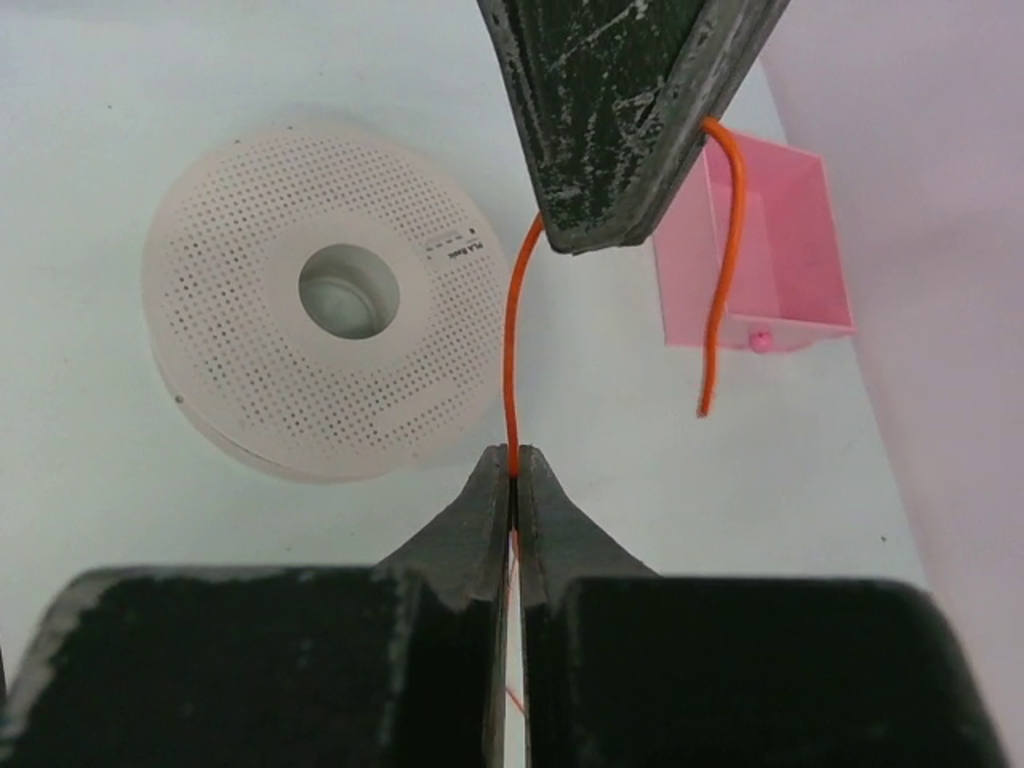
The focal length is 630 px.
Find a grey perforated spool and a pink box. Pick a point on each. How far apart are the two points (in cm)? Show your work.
Grey perforated spool: pixel (311, 404), depth ≈ 31.5 cm
Pink box: pixel (788, 303), depth ≈ 58.3 cm
Gap across the image ≈ 36.7 cm
Depth gap = 58.3 - 31.5 = 26.8 cm
Distance = sqrt(gap across the image^2 + depth gap^2) = sqrt(36.7^2 + 26.8^2) = 45.4 cm
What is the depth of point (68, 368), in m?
0.327
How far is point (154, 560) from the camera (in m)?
0.326
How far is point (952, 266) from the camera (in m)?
0.556
